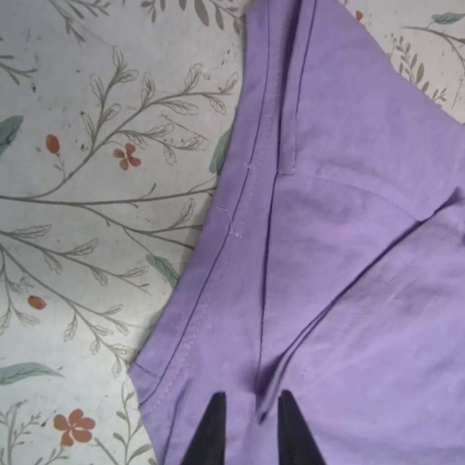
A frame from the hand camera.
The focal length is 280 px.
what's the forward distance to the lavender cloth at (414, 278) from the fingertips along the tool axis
0.081 m
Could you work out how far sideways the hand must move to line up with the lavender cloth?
0.102 m to the right
